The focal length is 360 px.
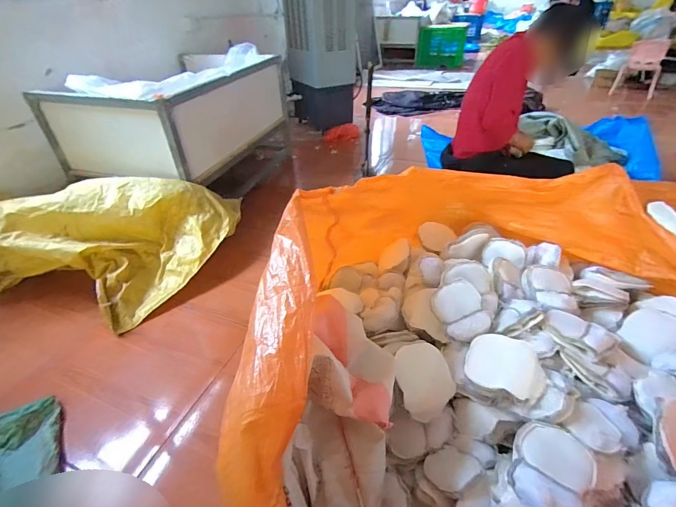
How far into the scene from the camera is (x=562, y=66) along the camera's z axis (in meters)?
1.367

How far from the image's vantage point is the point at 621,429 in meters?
0.740

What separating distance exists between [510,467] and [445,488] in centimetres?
15.4

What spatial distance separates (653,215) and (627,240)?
0.803 m

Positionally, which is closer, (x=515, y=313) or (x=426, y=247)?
(x=515, y=313)

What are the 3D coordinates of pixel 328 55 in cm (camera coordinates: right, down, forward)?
(-7.0, -141.4, 254.8)

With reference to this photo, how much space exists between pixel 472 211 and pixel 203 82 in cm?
130.0

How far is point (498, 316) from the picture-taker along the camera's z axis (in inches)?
38.00

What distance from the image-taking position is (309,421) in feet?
2.714

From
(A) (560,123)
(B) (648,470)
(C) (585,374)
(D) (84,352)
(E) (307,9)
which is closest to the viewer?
(B) (648,470)

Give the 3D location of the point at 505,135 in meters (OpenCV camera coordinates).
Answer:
(0.677, -0.478, 1.441)

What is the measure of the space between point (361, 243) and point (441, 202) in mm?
343

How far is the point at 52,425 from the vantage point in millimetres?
1010

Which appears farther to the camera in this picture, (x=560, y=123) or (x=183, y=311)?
(x=560, y=123)

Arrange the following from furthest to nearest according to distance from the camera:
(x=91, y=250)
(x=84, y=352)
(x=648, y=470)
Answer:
1. (x=91, y=250)
2. (x=84, y=352)
3. (x=648, y=470)

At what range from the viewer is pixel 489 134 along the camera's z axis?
1.449 metres

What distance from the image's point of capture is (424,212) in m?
1.317

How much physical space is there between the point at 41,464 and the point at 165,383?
2.072 ft

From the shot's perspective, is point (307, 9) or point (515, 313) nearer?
point (515, 313)

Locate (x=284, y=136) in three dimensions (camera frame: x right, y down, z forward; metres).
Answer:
(-0.405, -0.880, 2.694)

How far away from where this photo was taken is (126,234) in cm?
147.3

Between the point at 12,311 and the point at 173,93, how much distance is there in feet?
3.425

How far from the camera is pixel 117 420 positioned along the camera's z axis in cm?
142.9
